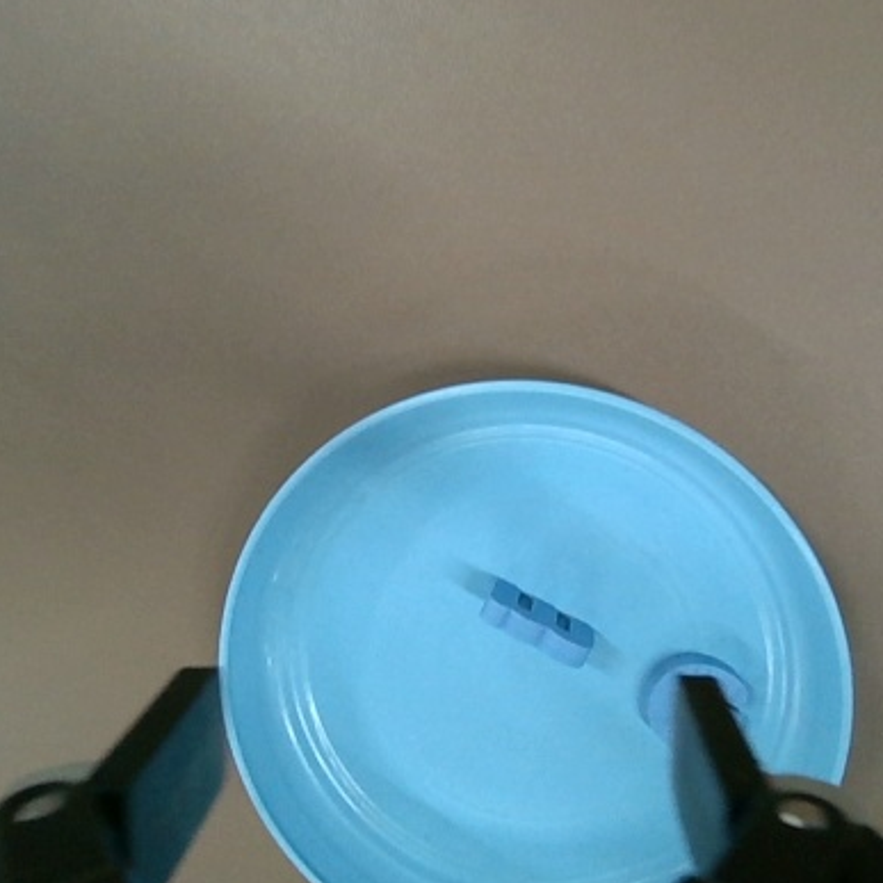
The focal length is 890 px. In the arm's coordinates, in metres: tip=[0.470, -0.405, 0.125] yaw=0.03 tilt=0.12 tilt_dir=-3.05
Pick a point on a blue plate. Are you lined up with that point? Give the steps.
Blue plate: at (300, 795)
Spot straight below the gripper: (521, 545)
Gap right in the picture: about -0.076 m
Gap up in the picture: about -0.085 m
Picture right, in the arm's axes = (cos(yaw), sin(yaw)) = (cos(0.03), sin(0.03)) = (1.000, 0.030)
Picture up, in the arm's axes = (-sin(yaw), cos(yaw)) = (-0.030, 1.000)
Move = gap right * picture right + gap up * picture up = -0.076 * (1.000, 0.030) + (-0.085) * (-0.030, 1.000) = (-0.073, -0.087) m
New position = tip + move = (0.470, -0.405) + (-0.073, -0.087) = (0.397, -0.492) m
Distance to move = sqrt((-0.073)^2 + (-0.087)^2) = 0.114 m
Lined up (within 0.02 m)? 0.114 >= 0.02, so no
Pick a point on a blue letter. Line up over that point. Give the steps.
Blue letter: at (535, 614)
Spot straight below the gripper: (521, 545)
Gap right in the picture: about 0.004 m
Gap up in the picture: about -0.021 m
Picture right, in the arm's axes = (cos(yaw), sin(yaw)) = (cos(0.03), sin(0.03)) = (1.000, 0.030)
Picture up, in the arm's axes = (-sin(yaw), cos(yaw)) = (-0.030, 1.000)
Move = gap right * picture right + gap up * picture up = 0.004 * (1.000, 0.030) + (-0.021) * (-0.030, 1.000) = (0.005, -0.021) m
New position = tip + move = (0.470, -0.405) + (0.005, -0.021) = (0.475, -0.426) m
Distance to move = sqrt(0.005^2 + (-0.021)^2) = 0.022 m
Lined up before the move (within 0.02 m)? 0.022 >= 0.02, so no
